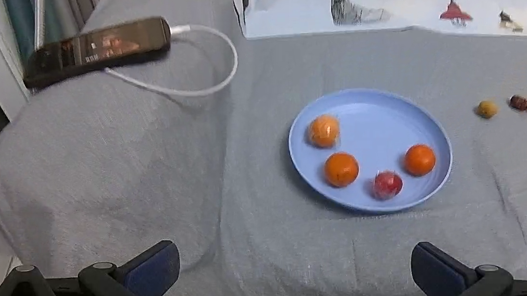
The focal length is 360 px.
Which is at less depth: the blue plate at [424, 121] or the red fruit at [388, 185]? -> the red fruit
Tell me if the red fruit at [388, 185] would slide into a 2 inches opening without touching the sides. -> yes
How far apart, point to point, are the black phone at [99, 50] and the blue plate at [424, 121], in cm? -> 40.1 centimeters
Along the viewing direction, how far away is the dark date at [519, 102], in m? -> 0.488 meters
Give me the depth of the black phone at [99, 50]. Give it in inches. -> 12.4 inches
